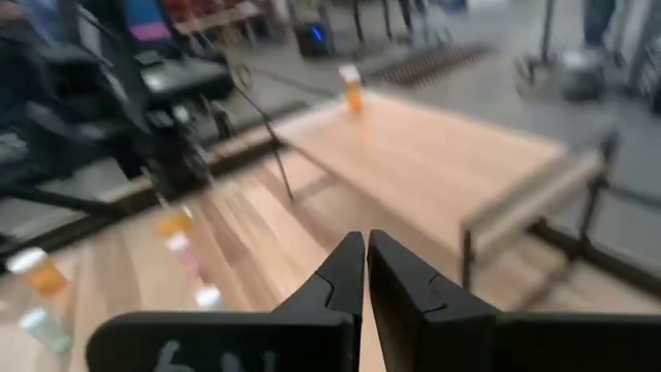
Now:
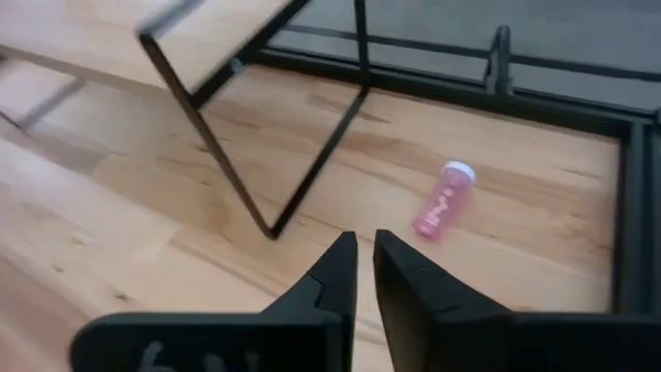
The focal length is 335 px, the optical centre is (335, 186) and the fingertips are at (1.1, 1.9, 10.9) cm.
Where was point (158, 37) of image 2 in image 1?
[474, 232]
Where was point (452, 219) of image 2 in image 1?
out of view
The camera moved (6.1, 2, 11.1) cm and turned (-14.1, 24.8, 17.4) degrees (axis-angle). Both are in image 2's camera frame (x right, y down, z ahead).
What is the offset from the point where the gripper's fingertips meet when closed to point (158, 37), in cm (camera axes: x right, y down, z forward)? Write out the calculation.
Match in image 1: (474, 232)
Lens distortion: small
Without the rotation = (474, 232) rotated by (14.1, -24.8, -17.4) degrees = (318, 129)
Disparity in x = 318 - 158 = 160 px
Pixels from centre = 318 - 335 = -17 px
Depth = (focal length * move right - pixels from centre * move ahead) / disparity = (335 * 6.1 - (-17) * 11.1) / 160 = (2043.5 - (-188.7)) / 160 = 2232.2 / 160 = 14.0 cm
Right of the camera = (x - centre x) * depth / focal length = (158 - 335) * 14.0 / 335 = -7.4 cm
Down from the camera = (y - centre y) * depth / focal length = (37 - 186) * 14.0 / 335 = -6.2 cm
From the fingertips = (right, down, depth) - fingertips = (-7.4, -6.2, 14.0) - (1.1, 1.9, 10.9) = (-8.5, -8.1, 3.1) cm
Between the fingers? no
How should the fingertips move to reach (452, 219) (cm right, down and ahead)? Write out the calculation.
Match in image 1: out of view, so can't triangulate
Depth ~ 26.6 cm
Right of the camera = (x - centre x) * depth / focal length = (452 - 335) * 26.6 / 335 = 9.3 cm
Down from the camera = (y - centre y) * depth / focal length = (219 - 186) * 26.6 / 335 = 2.6 cm
From the fingertips = (right, down, depth) - fingertips = (9.3, 2.6, 26.6) - (1.1, 1.9, 10.9) = (8.2, 0.7, 15.7) cm
Between the fingers? no
